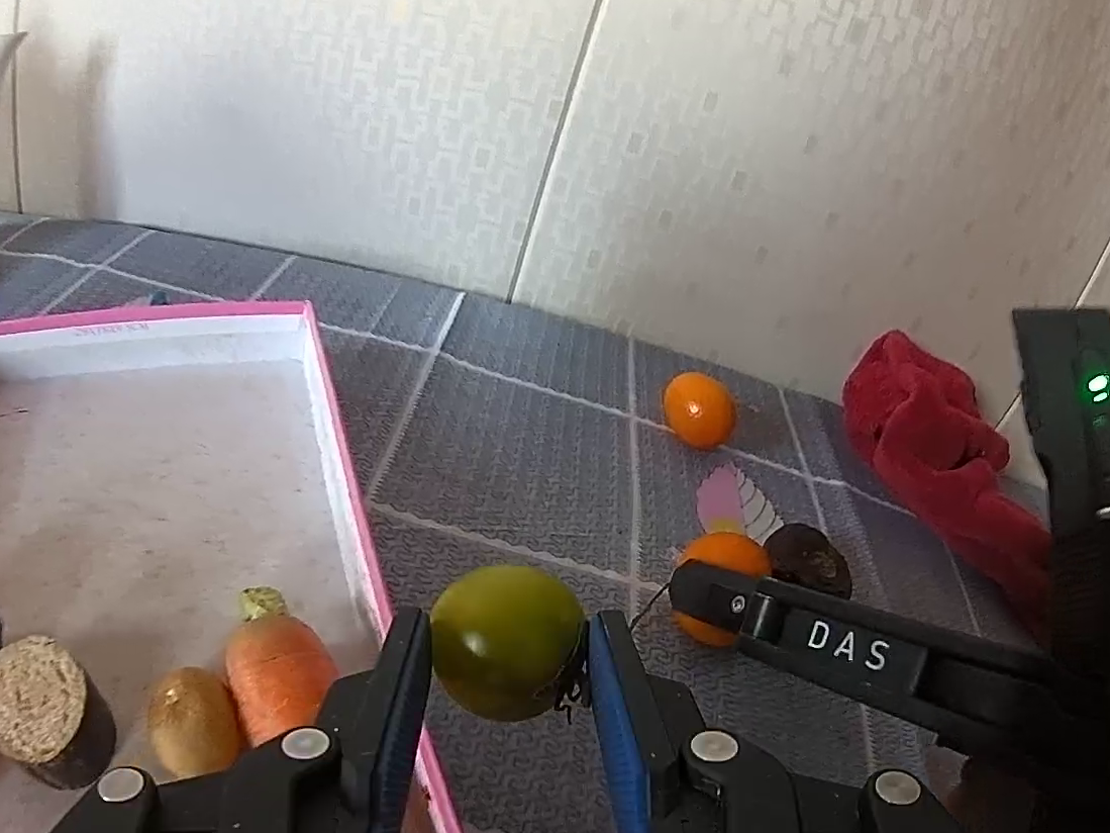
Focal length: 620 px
Where is the green round fruit near column 508, row 626 relative to the carrot near column 278, row 663 in the image, left or right?
Answer: Right
the spot where the tray near column 109, row 471 is: what camera-relative move (left/right, up/down, forward/back) gets the carrot near column 278, row 663 there? Report lengths in inches.
Answer: 3.6 in to the left, 1.8 in up, 2.3 in forward
Direction in the image for moving the green round fruit near column 508, row 626 to the tray near column 109, row 471? Answer up or down.
Answer: Up
From the camera's point of view, does the tray near column 109, row 471 need to move closer or farther to get to the green round fruit near column 508, row 626?
Answer: Closer
In terms of width, is the green round fruit near column 508, row 626 smaller than 2 in? (Y/N)
Answer: Y
